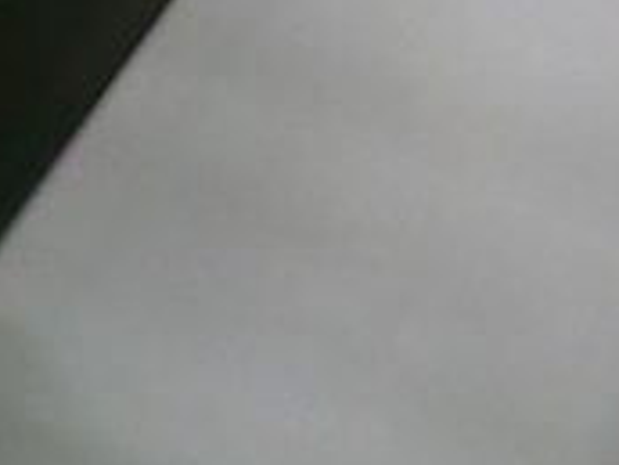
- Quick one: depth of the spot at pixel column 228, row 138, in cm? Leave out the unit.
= 12.3
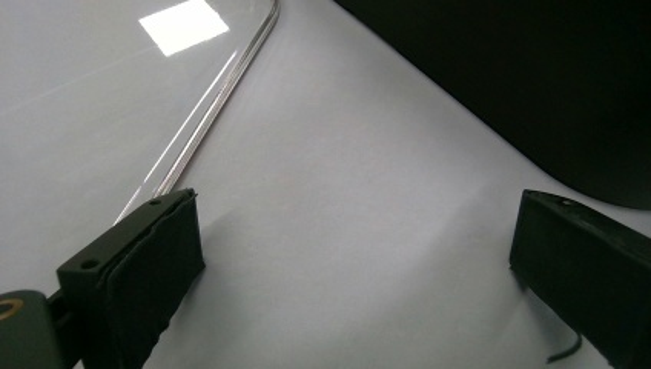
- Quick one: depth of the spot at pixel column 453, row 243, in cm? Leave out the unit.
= 10.0
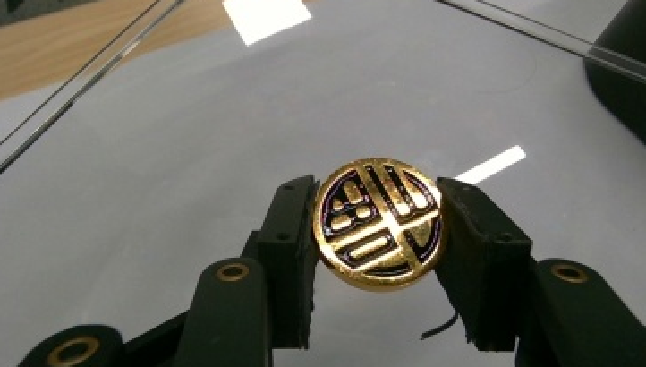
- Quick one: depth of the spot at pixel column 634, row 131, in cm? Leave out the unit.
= 20.2
